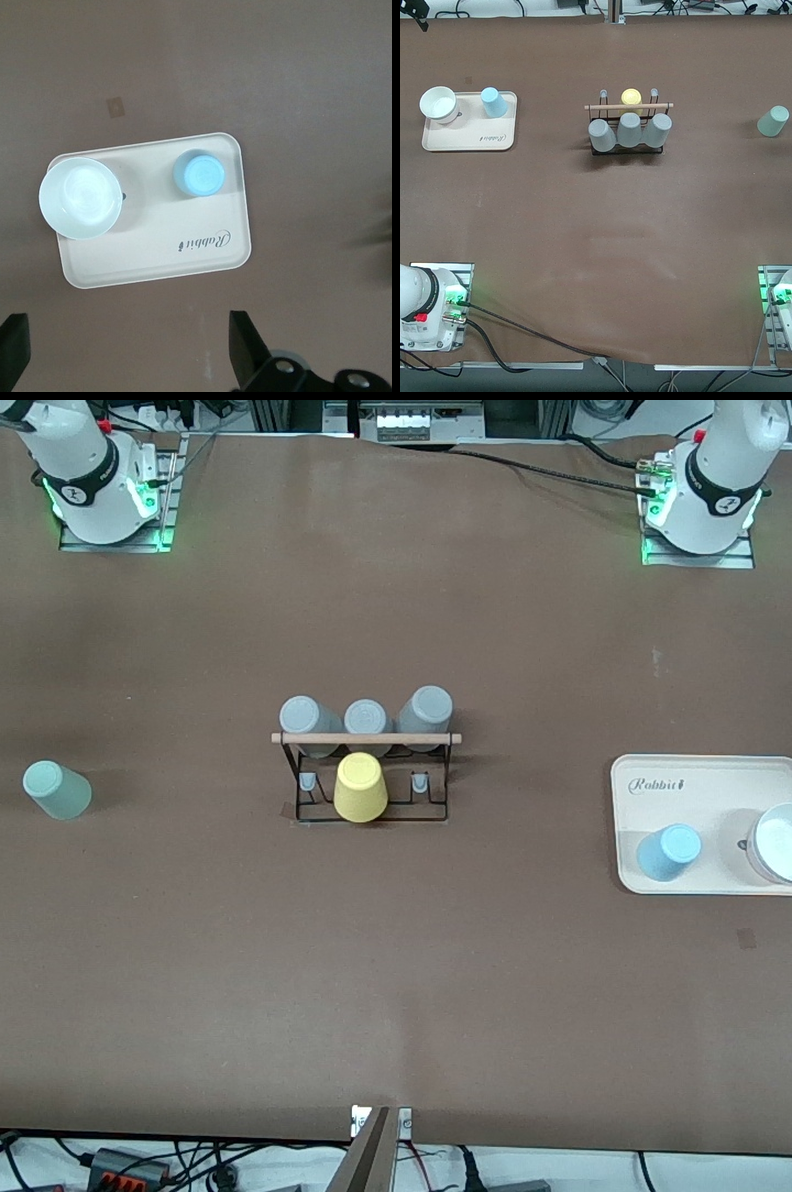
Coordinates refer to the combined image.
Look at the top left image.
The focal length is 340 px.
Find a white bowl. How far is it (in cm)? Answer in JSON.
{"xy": [79, 198], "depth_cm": 52.6}
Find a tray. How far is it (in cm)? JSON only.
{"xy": [158, 256], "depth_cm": 55.2}
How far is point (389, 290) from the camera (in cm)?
56.4
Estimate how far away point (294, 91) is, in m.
0.529
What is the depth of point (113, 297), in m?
0.558
